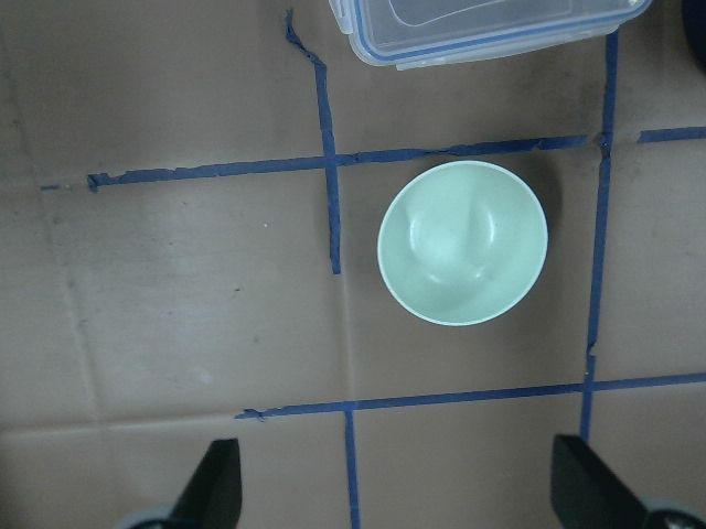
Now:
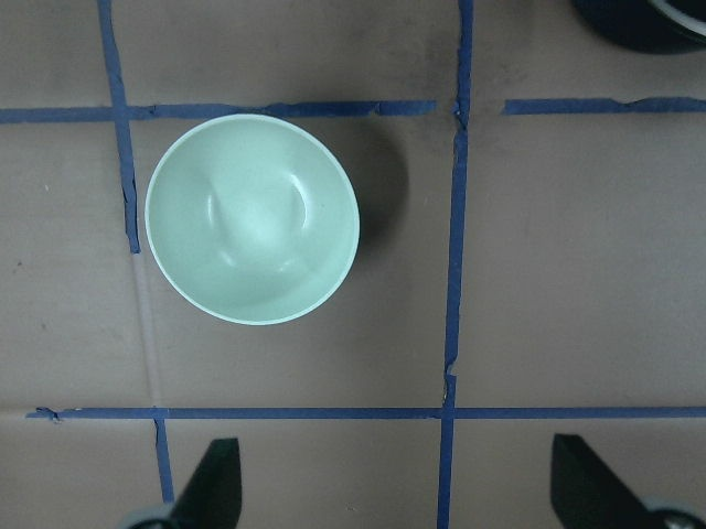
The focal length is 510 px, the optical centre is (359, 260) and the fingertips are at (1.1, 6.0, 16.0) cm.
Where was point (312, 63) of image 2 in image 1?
[489, 111]
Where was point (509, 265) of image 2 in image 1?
[641, 262]
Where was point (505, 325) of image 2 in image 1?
[637, 311]
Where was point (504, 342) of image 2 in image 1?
[635, 325]
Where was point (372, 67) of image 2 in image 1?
[536, 112]
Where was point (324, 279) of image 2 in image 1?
[509, 286]
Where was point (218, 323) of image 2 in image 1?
[416, 326]
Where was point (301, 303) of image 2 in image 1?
[494, 307]
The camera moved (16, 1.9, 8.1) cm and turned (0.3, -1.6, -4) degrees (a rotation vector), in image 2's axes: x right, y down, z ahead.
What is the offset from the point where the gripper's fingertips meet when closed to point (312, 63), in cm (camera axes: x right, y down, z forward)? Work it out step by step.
Match in image 1: (489, 111)
Lens distortion: small
Without the rotation = (489, 111) rotated by (-0.3, 1.6, 4) degrees = (514, 123)
Parallax in x = 514 - 312 = 202 px
Pixels from centre = 514 - 359 = 155 px
Depth = (focal length * move right - pixels from centre * move ahead) / parallax = (510 * 16 - 155 * 8.1) / 202 = (8160 - 1255.5) / 202 = 6904.5 / 202 = 34.2 cm
Right of the camera = (x - centre x) * depth / focal length = (312 - 359) * 34.2 / 510 = -3.2 cm
Down from the camera = (y - centre y) * depth / focal length = (63 - 260) * 34.2 / 510 = -13.2 cm
From the fingertips = (right, down, depth) - fingertips = (-3.2, -13.2, 34.2) - (1.1, 6.0, 16.0) = (-4.3, -19.2, 18.2) cm
Between the fingers? no
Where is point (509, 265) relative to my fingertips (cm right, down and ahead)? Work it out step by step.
Match in image 1: (641, 262)
Lens distortion: small
Without the rotation = (641, 262) rotated by (-0.3, 1.6, 4) degrees = (659, 285)
Parallax in x = 659 - 509 = 150 px
Pixels from centre = 659 - 359 = 300 px
Depth = (focal length * move right - pixels from centre * move ahead) / parallax = (510 * 16 - 300 * 8.1) / 150 = (8160 - 2430) / 150 = 5730 / 150 = 38.2 cm
Right of the camera = (x - centre x) * depth / focal length = (509 - 359) * 38.2 / 510 = 11.2 cm
Down from the camera = (y - centre y) * depth / focal length = (265 - 260) * 38.2 / 510 = 0.4 cm
From the fingertips = (right, down, depth) - fingertips = (11.2, 0.4, 38.2) - (1.1, 6.0, 16.0) = (10.1, -5.6, 22.2) cm
Between the fingers? no
